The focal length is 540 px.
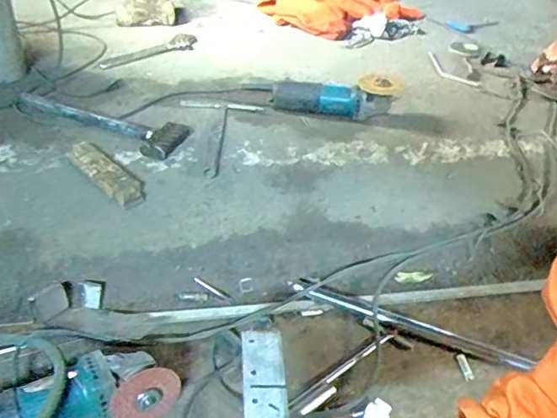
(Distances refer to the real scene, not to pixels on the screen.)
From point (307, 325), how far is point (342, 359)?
0.231 feet

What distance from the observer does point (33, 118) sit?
41.59 inches

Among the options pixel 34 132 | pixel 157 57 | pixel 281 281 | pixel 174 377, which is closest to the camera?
pixel 174 377

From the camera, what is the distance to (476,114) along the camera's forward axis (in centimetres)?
117.3

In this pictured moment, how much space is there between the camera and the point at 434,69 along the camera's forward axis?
1364mm

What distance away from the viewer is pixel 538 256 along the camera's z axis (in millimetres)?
872

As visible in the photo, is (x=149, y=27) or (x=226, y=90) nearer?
(x=226, y=90)

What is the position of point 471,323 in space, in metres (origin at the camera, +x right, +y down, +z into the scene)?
(0.278, 0.164, 0.783)

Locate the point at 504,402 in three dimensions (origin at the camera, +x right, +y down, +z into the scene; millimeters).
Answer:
(141, 121, 340)

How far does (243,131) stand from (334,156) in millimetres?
196

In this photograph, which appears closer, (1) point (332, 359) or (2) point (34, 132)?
(1) point (332, 359)

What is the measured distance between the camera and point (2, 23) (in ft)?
3.96

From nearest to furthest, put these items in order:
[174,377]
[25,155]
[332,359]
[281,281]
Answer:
1. [174,377]
2. [332,359]
3. [281,281]
4. [25,155]

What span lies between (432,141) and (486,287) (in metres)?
0.34

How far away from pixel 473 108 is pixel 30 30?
3.589 ft

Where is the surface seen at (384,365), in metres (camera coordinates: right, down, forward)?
(0.139, 0.204, 0.711)

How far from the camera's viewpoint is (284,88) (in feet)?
3.62

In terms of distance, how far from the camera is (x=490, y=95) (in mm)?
1257

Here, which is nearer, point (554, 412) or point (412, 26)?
point (554, 412)

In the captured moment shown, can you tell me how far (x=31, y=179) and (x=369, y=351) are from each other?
625mm

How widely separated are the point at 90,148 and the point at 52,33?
62.6cm

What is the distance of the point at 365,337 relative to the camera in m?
0.75

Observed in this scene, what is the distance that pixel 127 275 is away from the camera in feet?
2.59
